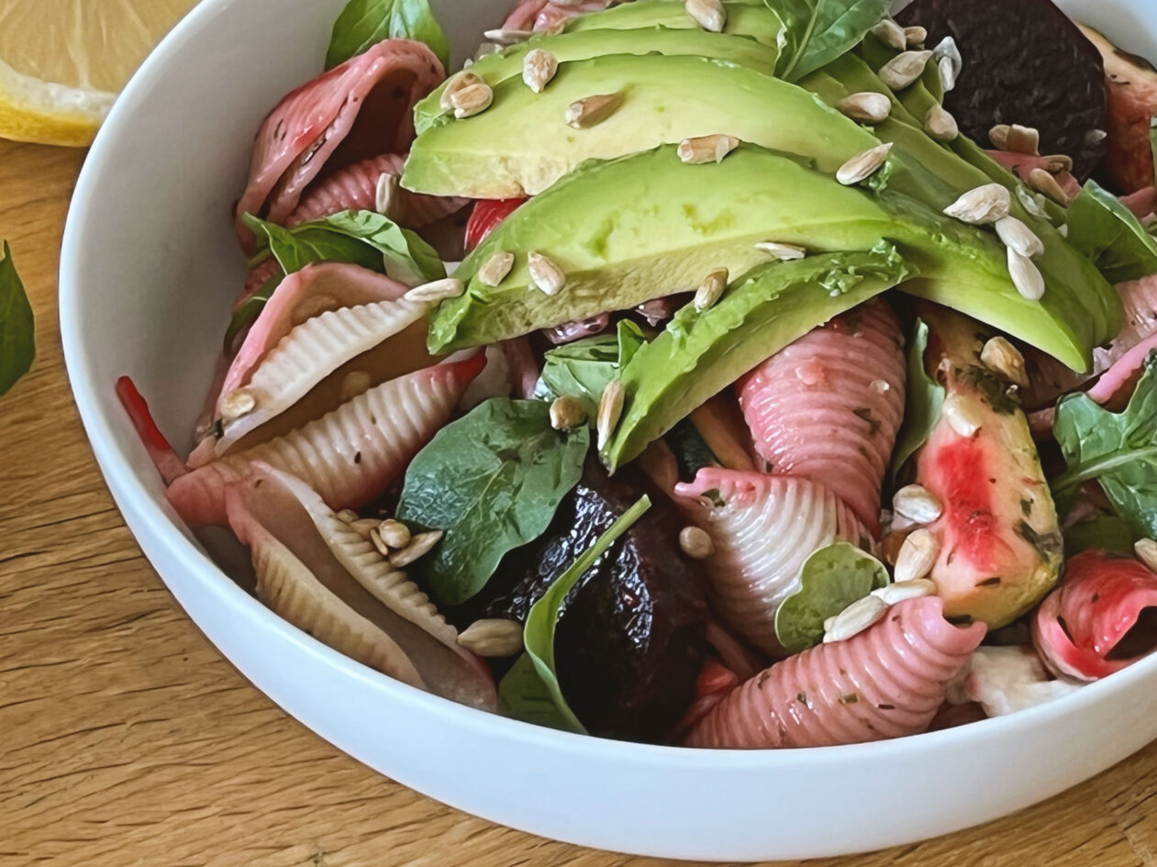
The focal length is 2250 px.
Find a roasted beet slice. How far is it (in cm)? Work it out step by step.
Position in the image: (611, 608)
Opposite edges: (572, 491), (658, 738)
Size in the image = √((658 - 572)² + (738 - 491)²) = 262 px
Physical size ≈ 3.8 cm
Distance = focal length · physical size / size in the image = 2250 · 3.8 / 262 = 32.6 cm
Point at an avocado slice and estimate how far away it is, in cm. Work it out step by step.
Position in the image: (723, 227)
Opposite edges: (488, 238), (1093, 268)
Size in the image = √((1093 - 488)² + (268 - 238)²) = 606 px
Physical size ≈ 9.0 cm
Distance = focal length · physical size / size in the image = 2250 · 9.0 / 606 = 33.4 cm
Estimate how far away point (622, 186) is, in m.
0.336
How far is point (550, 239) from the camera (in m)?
0.336
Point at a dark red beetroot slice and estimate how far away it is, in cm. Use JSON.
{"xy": [1017, 67], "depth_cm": 39.2}
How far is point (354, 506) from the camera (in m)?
0.349
